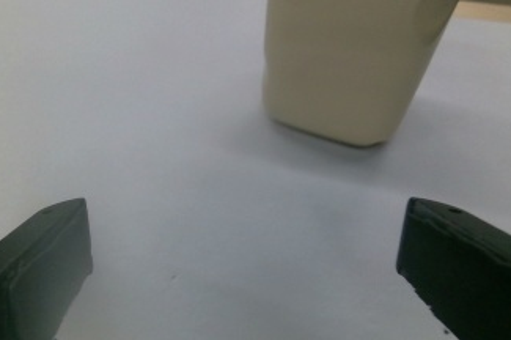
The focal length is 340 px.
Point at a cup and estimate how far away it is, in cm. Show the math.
Position in the image: (343, 65)
Endpoints: (264, 73), (423, 73)
Apparent size = 423 − 264 = 159 px
Actual size ≈ 7.8 cm
Depth = focal length × actual size / apparent size = 340 × 7.8 / 159 = 16.7 cm
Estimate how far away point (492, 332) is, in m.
0.066
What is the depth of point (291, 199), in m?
0.175
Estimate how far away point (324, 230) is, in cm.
16.2
